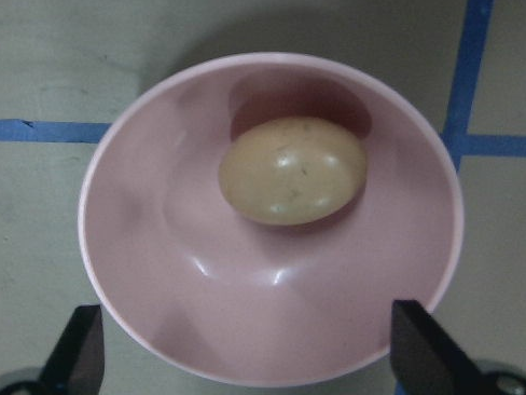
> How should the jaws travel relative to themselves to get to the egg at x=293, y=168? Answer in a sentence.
For the tool tip to get to the egg at x=293, y=168, move it 22 mm right, 42 mm up and 38 mm forward.
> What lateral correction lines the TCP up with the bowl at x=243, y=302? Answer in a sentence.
The left/right gap between the gripper fingers and the bowl at x=243, y=302 measures 5 mm right.
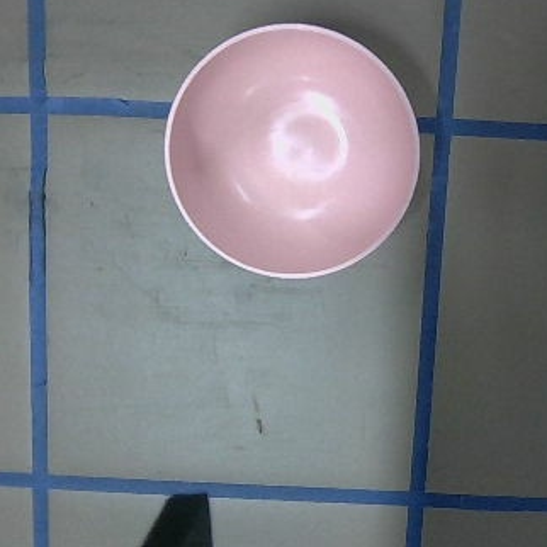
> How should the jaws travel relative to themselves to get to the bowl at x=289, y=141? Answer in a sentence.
For the tool tip to get to the bowl at x=289, y=141, move it 68 mm left, 74 mm up and 311 mm forward.
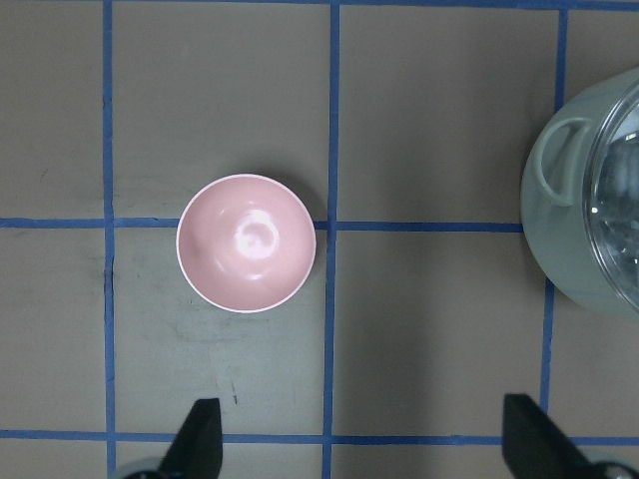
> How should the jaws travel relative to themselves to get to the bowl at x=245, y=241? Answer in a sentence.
For the tool tip to get to the bowl at x=245, y=241, move it 95 mm left, 21 mm up and 338 mm forward.
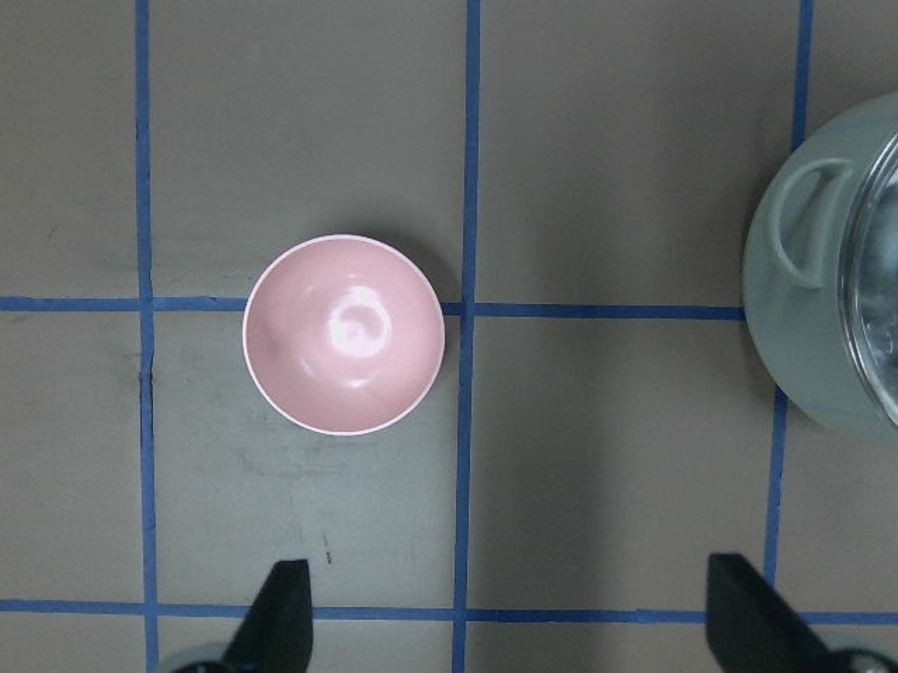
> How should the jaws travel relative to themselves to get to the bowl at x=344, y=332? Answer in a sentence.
For the tool tip to get to the bowl at x=344, y=332, move it 93 mm left, 28 mm up and 325 mm forward.
